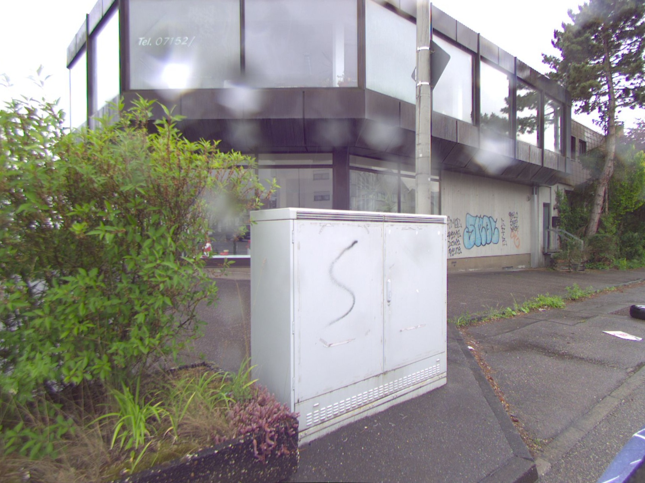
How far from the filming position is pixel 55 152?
185 centimetres

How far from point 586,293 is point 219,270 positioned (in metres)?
10.6

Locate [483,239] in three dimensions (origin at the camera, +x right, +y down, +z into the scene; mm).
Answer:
(6074, -87, 15060)

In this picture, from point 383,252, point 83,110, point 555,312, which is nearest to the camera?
point 83,110

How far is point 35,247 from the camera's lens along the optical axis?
6.12 feet

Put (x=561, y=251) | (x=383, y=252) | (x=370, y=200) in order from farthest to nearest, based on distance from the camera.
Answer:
(x=561, y=251), (x=370, y=200), (x=383, y=252)

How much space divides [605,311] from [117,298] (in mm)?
9238

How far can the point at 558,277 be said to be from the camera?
12.9 m

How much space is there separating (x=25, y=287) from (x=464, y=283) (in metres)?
9.88

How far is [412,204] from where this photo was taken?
15.0m

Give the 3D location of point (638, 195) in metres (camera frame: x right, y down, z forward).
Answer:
(14.98, -2.09, 18.83)

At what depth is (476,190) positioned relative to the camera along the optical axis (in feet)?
48.2

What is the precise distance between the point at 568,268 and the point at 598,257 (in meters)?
2.84

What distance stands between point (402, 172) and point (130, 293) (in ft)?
33.6

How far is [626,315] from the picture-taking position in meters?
7.43

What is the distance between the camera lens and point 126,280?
8.69 meters

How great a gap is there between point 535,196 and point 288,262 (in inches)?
715

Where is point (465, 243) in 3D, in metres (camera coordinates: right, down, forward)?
(5.12, 0.07, 14.26)

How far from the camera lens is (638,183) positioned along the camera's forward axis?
18575 mm

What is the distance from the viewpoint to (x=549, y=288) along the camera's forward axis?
10291 millimetres

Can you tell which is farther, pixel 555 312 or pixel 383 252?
pixel 555 312

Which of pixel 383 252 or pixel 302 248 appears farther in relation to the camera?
pixel 383 252

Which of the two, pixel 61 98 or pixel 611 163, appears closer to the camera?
pixel 61 98
